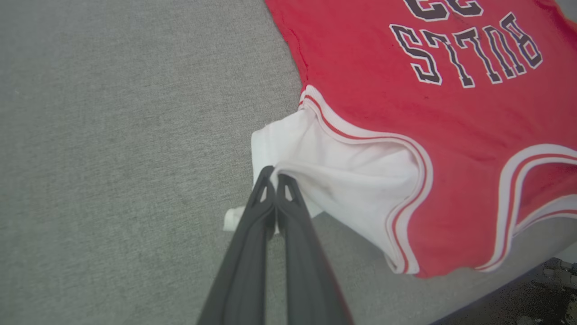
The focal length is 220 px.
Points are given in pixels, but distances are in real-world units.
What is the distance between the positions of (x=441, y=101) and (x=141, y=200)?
0.775ft

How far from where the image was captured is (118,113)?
162 mm

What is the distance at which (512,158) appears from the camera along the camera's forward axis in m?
0.164

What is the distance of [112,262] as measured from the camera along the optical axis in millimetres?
130

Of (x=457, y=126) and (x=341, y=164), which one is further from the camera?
(x=457, y=126)

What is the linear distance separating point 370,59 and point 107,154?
0.711ft

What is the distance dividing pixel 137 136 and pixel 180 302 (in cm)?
11.4

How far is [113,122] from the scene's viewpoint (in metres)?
0.159

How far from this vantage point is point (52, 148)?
151 millimetres

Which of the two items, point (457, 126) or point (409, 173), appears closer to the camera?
point (409, 173)

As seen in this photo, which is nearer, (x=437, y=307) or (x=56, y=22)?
(x=437, y=307)

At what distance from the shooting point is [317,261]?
6.1 cm

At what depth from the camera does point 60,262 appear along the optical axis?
12.8cm

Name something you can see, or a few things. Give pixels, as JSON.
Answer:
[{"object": "dark floor", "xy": [536, 293]}]

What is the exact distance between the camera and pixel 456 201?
5.74 inches

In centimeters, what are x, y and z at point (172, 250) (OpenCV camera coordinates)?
(-7.1, 5.9, 13.5)

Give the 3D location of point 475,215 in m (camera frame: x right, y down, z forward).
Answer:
(0.129, 0.041, 0.146)

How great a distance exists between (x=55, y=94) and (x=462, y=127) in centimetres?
32.8
